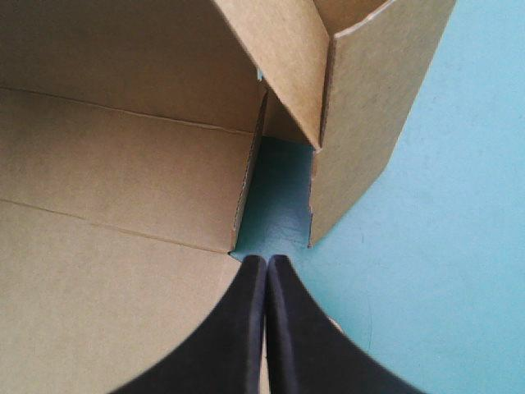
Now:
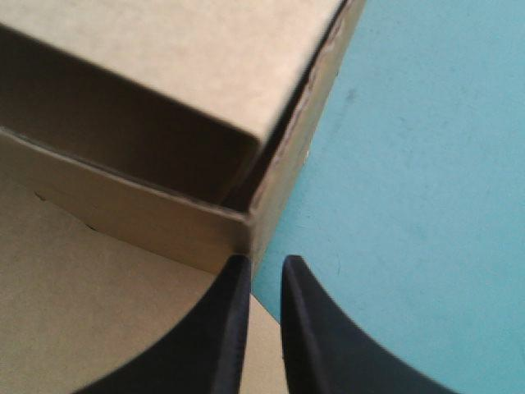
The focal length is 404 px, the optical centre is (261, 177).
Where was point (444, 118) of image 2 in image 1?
[433, 95]
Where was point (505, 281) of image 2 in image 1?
[505, 224]
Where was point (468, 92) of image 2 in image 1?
[452, 67]
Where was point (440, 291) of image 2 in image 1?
[450, 241]
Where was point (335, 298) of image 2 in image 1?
[362, 261]
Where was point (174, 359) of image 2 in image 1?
on the gripper
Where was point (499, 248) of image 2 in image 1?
[496, 197]
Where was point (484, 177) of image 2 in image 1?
[475, 140]
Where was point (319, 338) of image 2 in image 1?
on the gripper
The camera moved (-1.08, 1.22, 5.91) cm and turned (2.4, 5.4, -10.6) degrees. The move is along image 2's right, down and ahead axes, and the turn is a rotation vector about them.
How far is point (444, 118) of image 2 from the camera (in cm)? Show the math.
In image 1: (433, 95)
Lens distortion: small
With the camera's turn undone = (433, 95) rotated by (-2.4, -5.4, 10.6) degrees = (399, 143)
Disparity in x = 399 - 444 = -45 px
Pixels from centre = 399 - 261 = 138 px
Depth = (focal length * move right - pixels from centre * move ahead) / disparity = (404 * (-1.08) - 138 * 5.91) / (-45) = (-436.32 - 815.58) / (-45) = -1251.9 / (-45) = 27.8 cm
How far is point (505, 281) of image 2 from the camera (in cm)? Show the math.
In image 1: (505, 224)
Lens distortion: small
With the camera's turn undone = (505, 224) rotated by (-2.4, -5.4, 10.6) degrees = (444, 277)
Disparity in x = 444 - 505 = -61 px
Pixels from centre = 444 - 261 = 183 px
Depth = (focal length * move right - pixels from centre * move ahead) / disparity = (404 * (-1.08) - 183 * 5.91) / (-61) = (-436.32 - 1081.53) / (-61) = -1517.85 / (-61) = 24.9 cm
